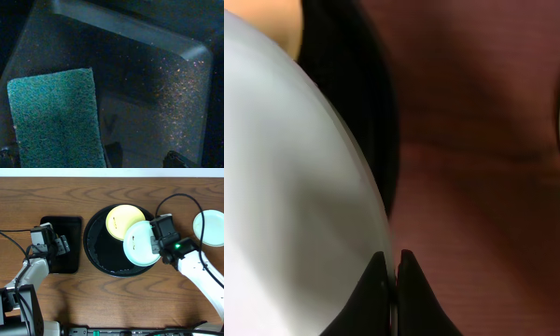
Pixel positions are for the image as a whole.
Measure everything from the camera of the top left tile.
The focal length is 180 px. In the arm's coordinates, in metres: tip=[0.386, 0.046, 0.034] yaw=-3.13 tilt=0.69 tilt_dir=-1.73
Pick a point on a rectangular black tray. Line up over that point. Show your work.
Rectangular black tray: pixel (159, 79)
Where the gripper would land: (81, 155)
Offset right in the picture: about 0.068 m
Offset up in the picture: about 0.062 m
Picture right, in the arm's axes = (cos(yaw), sin(yaw)) = (cos(-3.13), sin(-3.13)) = (-1.000, -0.012)
Picture up, in the arm's axes = (-sin(yaw), cos(yaw)) = (0.012, -1.000)
Move = offset right * picture right + offset up * picture up = 0.068 * (-1.000, -0.012) + 0.062 * (0.012, -1.000) = (-0.067, -0.063) m
Target = tip + move = (0.386, 0.046) + (-0.067, -0.063) = (0.319, -0.017) m
Length of the move = sqrt((-0.067)^2 + (-0.063)^2) = 0.092 m
Lined up already (within 0.02 m)? 0.092 >= 0.02, so no
